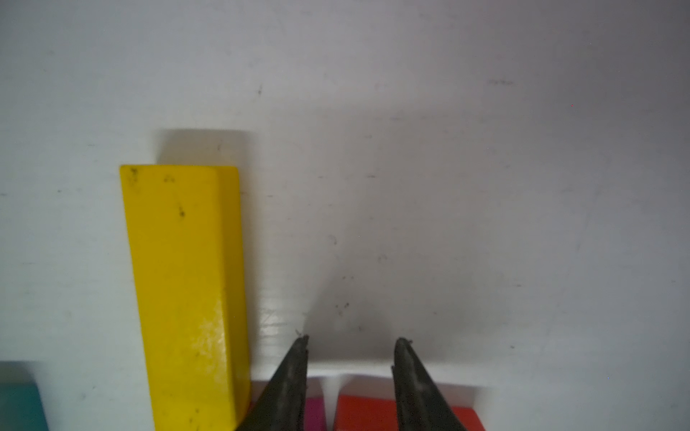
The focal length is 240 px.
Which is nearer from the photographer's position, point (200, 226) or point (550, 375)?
point (200, 226)

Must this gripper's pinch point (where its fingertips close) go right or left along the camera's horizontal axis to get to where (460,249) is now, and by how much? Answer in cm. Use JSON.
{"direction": "right", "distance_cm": 3.9}

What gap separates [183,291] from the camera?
0.078m

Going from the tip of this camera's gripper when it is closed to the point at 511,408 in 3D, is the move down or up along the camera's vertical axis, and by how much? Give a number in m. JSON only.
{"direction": "down", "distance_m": 0.028}

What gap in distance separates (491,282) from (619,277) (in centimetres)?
5.1

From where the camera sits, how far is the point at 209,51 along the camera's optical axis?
0.075 meters

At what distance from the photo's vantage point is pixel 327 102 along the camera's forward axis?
8.0cm

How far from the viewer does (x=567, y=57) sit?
80mm

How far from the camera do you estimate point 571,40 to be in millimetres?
79

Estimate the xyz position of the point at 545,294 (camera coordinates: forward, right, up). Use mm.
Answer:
(96, 80, -30)

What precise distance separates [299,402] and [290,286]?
0.037 meters

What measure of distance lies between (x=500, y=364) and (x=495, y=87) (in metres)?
0.101

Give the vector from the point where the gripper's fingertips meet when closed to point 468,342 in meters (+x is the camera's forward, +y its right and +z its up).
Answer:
(0.004, 0.046, 0.002)

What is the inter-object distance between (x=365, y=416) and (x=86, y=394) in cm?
11.2

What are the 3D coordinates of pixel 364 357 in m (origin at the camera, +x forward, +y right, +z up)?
(0.099, 0.008, -0.055)

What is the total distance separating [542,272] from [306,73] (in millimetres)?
111

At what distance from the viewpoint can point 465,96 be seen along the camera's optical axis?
8.1 cm

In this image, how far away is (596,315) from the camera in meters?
0.098

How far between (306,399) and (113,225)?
96mm

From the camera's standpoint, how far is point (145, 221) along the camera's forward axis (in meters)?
0.074

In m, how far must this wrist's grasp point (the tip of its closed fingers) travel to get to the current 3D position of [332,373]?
0.015

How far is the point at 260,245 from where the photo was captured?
8.9 cm

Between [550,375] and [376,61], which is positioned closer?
[376,61]

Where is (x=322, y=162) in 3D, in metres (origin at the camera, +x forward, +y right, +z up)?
(0.084, -0.007, 0.017)
